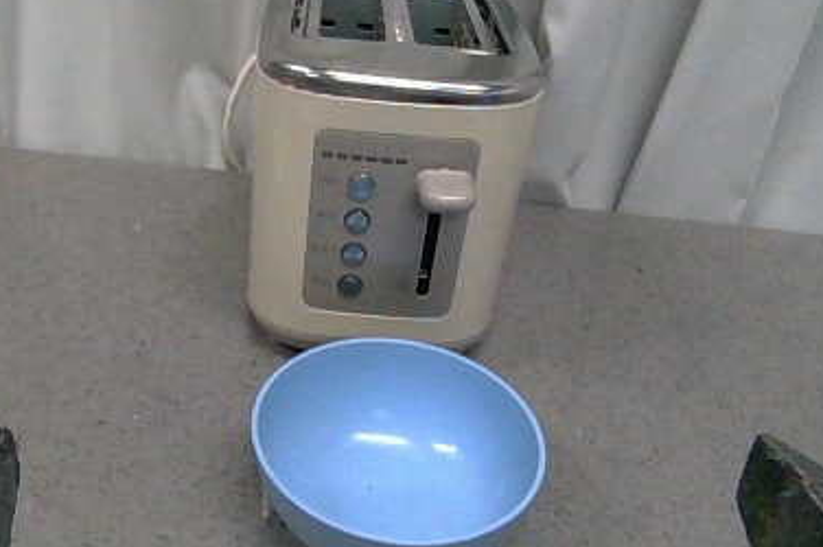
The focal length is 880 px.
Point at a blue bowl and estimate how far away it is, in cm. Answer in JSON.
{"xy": [401, 456], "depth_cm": 46.1}
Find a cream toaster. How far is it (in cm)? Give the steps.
Position in the image: (401, 77)
Edges: (253, 152), (526, 157)
Apparent span = sqrt((526 - 253)^2 + (157 - 152)^2) = 273 px
Actual span: about 14.5 cm
Distance from the camera = focal length * actual span / apparent span = 880 * 14.5 / 273 = 46.7 cm
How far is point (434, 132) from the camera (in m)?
0.438
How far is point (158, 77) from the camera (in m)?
0.718
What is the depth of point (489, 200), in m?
0.462
